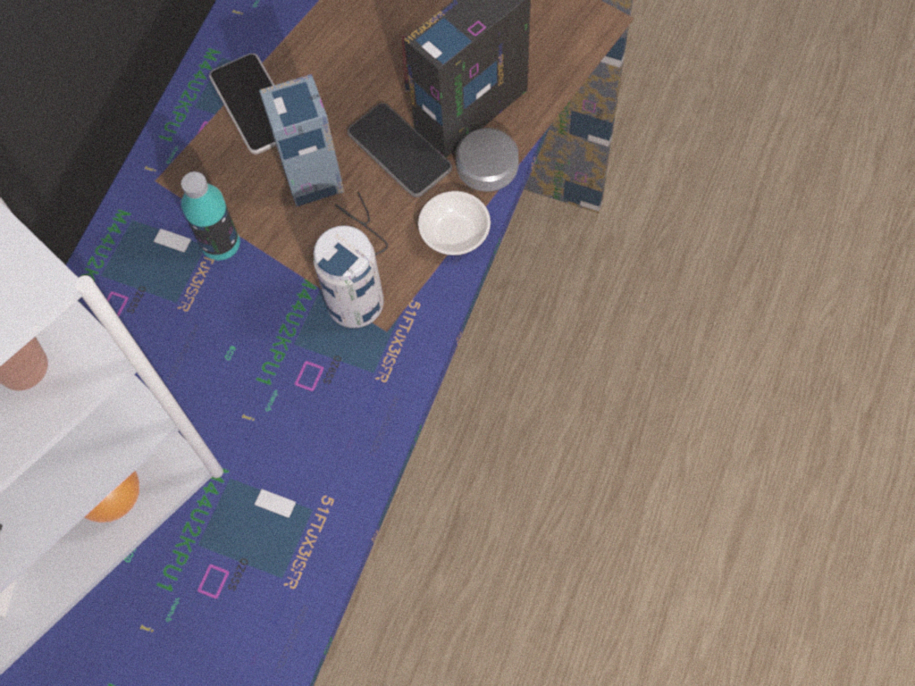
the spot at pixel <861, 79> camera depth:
2.85 m.
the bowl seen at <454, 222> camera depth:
1.68 m.
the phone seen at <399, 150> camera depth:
1.72 m.
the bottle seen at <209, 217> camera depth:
1.57 m.
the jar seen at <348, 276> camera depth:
1.49 m.
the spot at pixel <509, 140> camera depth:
1.69 m.
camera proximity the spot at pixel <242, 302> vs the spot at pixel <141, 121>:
The spot at pixel <242, 302>.
